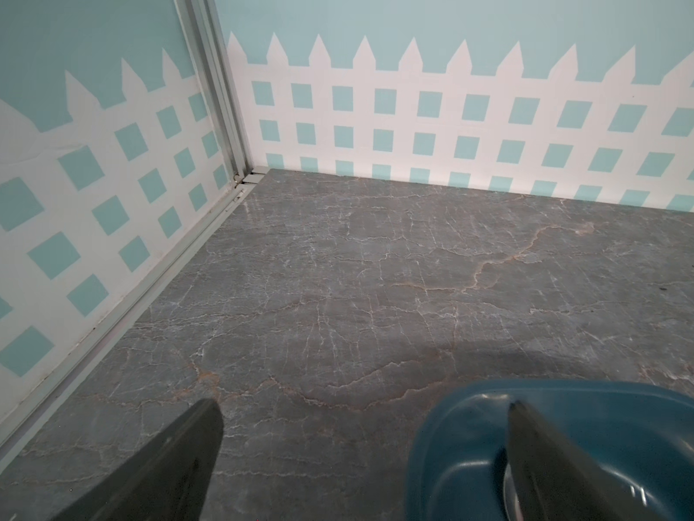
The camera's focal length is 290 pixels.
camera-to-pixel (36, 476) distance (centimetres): 18.1
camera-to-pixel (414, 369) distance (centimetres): 21.7
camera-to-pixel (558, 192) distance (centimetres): 41.2
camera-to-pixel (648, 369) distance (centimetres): 21.0
